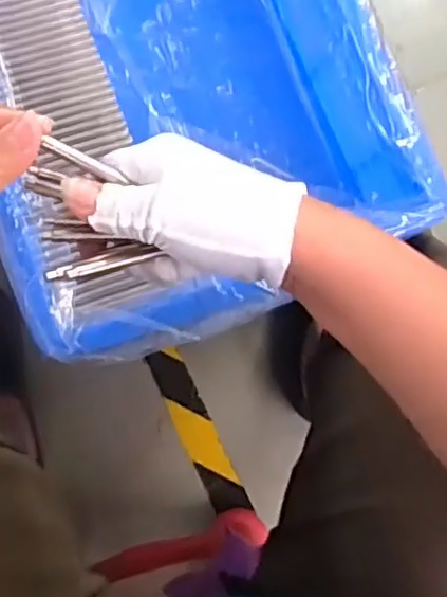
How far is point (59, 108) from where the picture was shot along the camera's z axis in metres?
0.52

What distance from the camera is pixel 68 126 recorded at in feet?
1.71

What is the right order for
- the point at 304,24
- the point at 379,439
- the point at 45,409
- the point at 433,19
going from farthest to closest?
the point at 433,19
the point at 45,409
the point at 304,24
the point at 379,439

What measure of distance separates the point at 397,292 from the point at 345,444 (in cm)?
19.0

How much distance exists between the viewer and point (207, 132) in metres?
0.57

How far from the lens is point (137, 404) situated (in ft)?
2.78

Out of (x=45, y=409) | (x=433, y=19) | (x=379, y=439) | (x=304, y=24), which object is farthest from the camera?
(x=433, y=19)

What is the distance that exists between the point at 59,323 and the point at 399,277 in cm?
22.2

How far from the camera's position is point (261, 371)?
0.89m

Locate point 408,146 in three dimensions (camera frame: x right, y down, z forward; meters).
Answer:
(0.129, -0.108, 0.479)

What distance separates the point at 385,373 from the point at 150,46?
353mm

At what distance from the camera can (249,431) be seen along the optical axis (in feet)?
2.88

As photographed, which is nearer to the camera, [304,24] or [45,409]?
[304,24]

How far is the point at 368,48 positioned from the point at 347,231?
0.682 feet

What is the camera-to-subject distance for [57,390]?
81.3 cm

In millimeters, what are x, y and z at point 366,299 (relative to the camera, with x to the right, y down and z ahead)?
(67, -2, 339)

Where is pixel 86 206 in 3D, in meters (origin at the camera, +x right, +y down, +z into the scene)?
(-0.068, -0.045, 0.323)

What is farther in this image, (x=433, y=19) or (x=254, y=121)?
(x=433, y=19)

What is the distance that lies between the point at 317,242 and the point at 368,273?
2.8cm

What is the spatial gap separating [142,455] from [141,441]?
0.051 ft

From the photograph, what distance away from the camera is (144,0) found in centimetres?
56.1

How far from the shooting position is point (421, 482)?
0.46m
